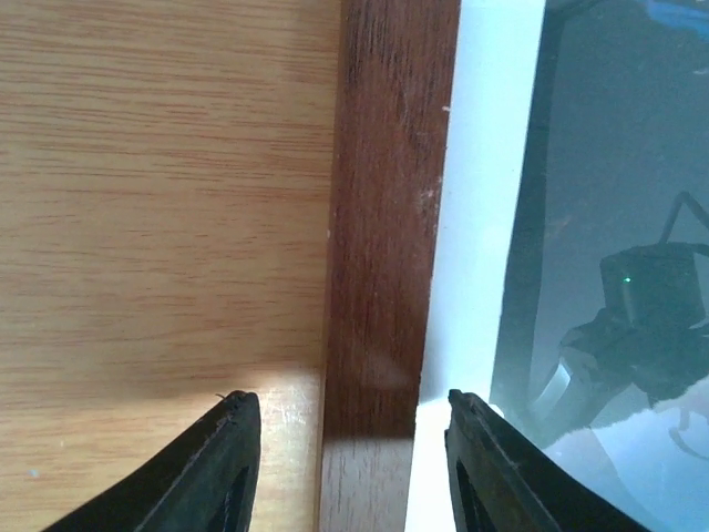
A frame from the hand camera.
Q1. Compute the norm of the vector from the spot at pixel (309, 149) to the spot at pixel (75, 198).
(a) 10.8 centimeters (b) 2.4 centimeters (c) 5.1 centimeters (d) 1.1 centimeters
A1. (c) 5.1 centimeters

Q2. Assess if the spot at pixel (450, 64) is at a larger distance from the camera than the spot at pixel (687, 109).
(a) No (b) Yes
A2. (a) No

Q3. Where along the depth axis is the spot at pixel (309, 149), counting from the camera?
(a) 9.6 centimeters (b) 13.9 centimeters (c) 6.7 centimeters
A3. (a) 9.6 centimeters

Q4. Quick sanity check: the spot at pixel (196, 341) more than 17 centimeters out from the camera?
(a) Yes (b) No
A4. (b) No

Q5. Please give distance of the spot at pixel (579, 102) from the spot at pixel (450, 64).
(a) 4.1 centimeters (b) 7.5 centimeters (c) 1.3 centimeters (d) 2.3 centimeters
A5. (a) 4.1 centimeters

